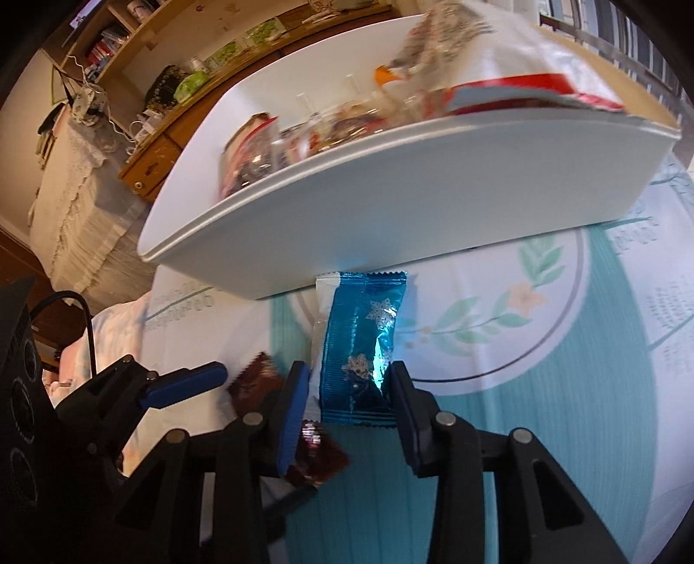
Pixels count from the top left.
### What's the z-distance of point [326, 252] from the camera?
I'd estimate 12.8 cm.

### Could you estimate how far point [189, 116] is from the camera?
About 60.7 cm.

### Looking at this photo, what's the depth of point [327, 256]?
Close to 13.2 cm.

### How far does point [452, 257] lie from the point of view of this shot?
About 14.0 cm from the camera.

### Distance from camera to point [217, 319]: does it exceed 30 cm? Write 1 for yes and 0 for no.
0

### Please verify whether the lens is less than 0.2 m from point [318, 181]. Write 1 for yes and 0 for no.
1

